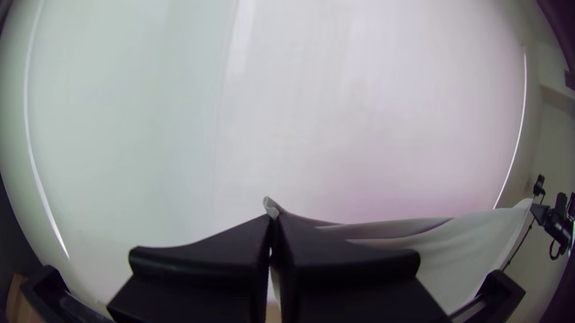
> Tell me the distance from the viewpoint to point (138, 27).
23.0 cm
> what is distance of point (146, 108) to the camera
28.1 cm
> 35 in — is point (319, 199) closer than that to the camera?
yes
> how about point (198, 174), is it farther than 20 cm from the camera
yes
